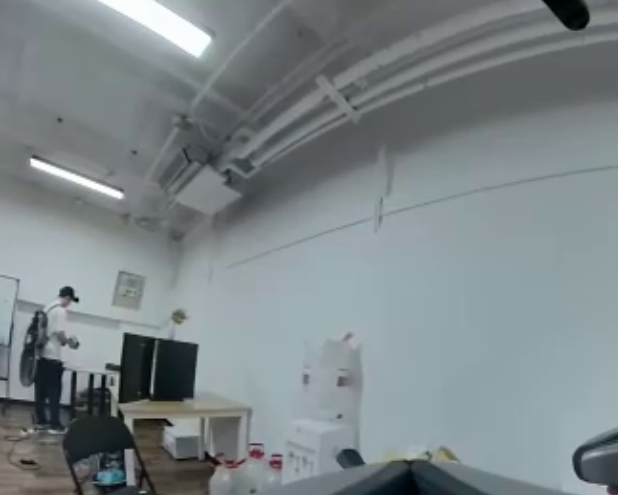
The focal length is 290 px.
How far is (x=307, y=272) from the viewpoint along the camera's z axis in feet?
7.367

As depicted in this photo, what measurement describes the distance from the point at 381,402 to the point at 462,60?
1905 mm

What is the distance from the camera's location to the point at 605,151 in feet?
3.035

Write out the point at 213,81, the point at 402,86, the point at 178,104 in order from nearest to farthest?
the point at 402,86 < the point at 213,81 < the point at 178,104

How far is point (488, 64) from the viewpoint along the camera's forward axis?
1259 millimetres

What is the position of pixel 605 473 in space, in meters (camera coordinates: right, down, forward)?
(0.168, 0.128, 0.075)

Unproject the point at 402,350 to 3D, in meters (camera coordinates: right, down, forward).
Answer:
(0.467, 0.528, 1.372)

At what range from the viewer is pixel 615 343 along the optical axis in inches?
25.18

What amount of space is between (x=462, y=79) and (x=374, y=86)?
72.3 cm

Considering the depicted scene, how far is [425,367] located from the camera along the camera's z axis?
123.4 centimetres

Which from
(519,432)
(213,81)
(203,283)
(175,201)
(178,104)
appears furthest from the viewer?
(175,201)

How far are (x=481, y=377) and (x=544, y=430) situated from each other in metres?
0.362

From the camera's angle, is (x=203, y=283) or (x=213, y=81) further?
(x=203, y=283)

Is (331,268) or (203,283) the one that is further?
(203,283)

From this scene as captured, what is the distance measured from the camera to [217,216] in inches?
171.37

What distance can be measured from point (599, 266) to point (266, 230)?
8.851 feet

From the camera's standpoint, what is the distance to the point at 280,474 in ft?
4.862

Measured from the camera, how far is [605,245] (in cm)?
80.1

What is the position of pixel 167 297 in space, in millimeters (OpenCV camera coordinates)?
(-2452, 751, 5051)

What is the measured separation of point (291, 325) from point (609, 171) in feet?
7.175

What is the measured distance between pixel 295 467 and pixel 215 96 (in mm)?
3111

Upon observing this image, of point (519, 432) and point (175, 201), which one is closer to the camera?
point (519, 432)

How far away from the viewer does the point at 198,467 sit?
8.104 ft
